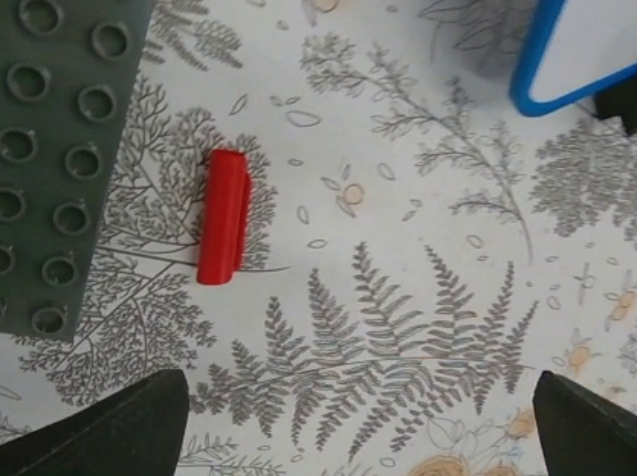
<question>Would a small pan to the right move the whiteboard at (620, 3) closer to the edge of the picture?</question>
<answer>No</answer>
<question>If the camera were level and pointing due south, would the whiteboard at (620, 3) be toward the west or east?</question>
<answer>West</answer>
